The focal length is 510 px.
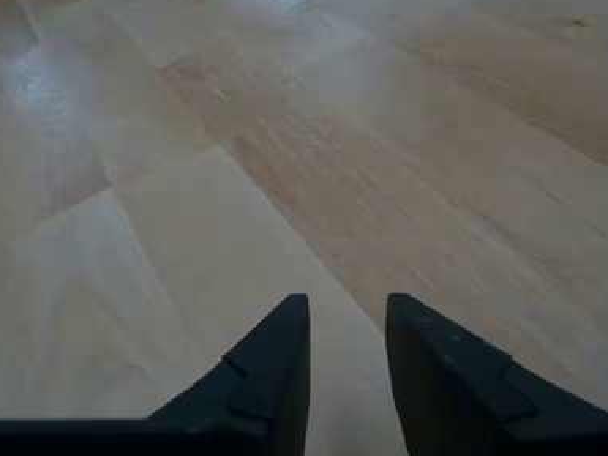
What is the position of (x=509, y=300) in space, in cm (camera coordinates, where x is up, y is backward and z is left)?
(-1.9, -13.2, -5.3)

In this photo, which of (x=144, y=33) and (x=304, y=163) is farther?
(x=144, y=33)

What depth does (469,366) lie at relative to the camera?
2.79 inches

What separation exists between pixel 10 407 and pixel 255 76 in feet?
0.515

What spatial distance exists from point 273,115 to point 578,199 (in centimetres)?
11.3

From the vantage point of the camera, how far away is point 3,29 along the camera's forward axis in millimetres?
322

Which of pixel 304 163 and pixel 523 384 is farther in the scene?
pixel 304 163

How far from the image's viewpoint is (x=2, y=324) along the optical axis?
15.9cm

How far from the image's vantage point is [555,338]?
12.3 centimetres

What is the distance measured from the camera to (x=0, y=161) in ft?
0.722

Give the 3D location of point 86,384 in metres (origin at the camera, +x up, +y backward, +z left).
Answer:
(-0.043, -0.139, 0.060)

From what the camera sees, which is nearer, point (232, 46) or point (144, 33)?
point (232, 46)

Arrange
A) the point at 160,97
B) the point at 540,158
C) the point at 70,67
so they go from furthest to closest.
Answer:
the point at 70,67 → the point at 160,97 → the point at 540,158

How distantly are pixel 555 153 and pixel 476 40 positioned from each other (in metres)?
0.074

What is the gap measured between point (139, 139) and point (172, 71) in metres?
0.049

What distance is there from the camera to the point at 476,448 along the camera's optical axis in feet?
0.210

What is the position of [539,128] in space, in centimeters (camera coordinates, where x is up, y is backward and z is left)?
(3.3, -17.1, -7.8)

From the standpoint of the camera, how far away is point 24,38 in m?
0.304

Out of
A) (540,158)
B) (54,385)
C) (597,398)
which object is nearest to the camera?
(597,398)

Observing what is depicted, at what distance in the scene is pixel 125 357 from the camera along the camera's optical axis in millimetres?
142

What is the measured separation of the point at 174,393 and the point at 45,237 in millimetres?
87

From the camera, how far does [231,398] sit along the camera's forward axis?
0.203ft
